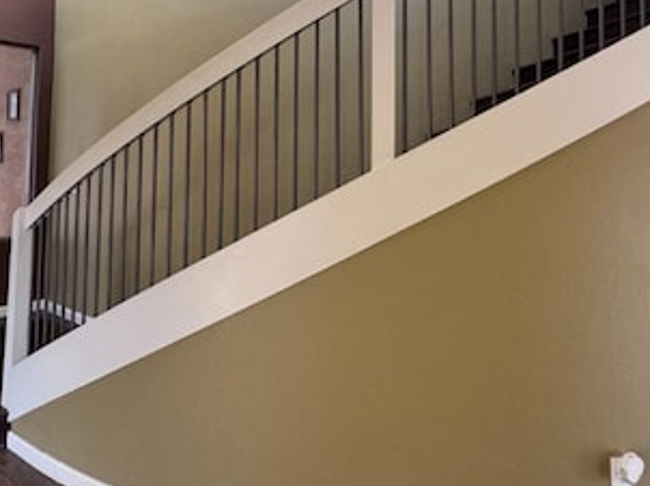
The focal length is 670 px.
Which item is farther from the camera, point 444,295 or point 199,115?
point 199,115

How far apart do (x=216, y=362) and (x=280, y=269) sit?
1.50ft

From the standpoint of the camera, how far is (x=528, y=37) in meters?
3.61

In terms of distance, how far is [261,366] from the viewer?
2.55m

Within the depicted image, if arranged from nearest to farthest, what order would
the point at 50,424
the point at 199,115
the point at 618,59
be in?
the point at 618,59 → the point at 50,424 → the point at 199,115

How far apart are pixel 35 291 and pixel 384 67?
220cm

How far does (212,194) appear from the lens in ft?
13.1

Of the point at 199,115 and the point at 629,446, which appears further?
the point at 199,115

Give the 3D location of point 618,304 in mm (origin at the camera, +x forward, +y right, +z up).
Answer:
(2373, 966, -185)

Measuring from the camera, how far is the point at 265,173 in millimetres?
3762

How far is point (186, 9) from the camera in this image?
4.10 meters

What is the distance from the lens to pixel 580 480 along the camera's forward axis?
2.43 m

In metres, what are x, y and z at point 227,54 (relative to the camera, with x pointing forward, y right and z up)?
(2.55, -0.39, 0.74)

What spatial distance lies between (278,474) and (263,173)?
67.3 inches

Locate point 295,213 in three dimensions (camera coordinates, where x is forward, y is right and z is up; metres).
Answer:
(2.42, -0.11, 0.11)

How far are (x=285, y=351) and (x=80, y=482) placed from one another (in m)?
1.20

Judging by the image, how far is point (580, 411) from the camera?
7.87 ft

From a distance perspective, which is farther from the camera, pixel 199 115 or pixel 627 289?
pixel 199 115

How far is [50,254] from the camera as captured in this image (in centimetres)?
379

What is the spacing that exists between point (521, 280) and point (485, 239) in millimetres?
179

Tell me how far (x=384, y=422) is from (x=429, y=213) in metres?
0.74

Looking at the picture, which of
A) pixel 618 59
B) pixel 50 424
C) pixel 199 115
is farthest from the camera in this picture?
pixel 199 115

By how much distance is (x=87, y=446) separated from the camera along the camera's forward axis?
3.00 metres
